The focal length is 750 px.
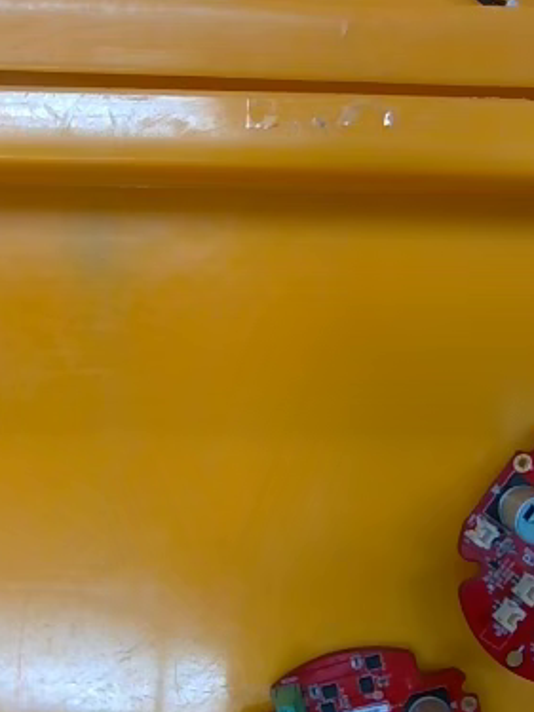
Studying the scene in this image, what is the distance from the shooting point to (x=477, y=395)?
0.24 m

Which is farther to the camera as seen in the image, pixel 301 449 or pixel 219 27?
pixel 301 449

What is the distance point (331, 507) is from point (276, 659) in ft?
0.21

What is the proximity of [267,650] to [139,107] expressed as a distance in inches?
7.39

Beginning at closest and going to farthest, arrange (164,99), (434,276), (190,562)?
(164,99) → (434,276) → (190,562)

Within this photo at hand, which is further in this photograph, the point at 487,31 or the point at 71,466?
the point at 71,466

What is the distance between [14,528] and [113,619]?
4.7cm

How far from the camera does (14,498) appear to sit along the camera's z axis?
0.25 m

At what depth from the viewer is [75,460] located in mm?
245

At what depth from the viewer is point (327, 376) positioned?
0.786 ft

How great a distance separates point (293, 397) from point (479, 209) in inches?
3.21

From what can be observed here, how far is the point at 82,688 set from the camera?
264 mm

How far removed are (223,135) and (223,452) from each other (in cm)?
11.3

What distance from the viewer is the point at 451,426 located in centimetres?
24.3

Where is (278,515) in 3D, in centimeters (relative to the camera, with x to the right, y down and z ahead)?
(0.4, 5.4, 25.0)

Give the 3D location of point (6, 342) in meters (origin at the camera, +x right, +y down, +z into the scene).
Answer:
(-0.081, -0.004, 0.237)

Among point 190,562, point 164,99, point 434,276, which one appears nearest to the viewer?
point 164,99

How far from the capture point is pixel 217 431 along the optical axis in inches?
9.59

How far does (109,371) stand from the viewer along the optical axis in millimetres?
239

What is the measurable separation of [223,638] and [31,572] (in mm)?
71

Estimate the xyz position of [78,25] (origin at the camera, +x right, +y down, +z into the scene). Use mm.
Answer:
(-40, -70, 167)

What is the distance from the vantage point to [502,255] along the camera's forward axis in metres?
0.23

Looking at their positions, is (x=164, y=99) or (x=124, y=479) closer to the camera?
(x=164, y=99)
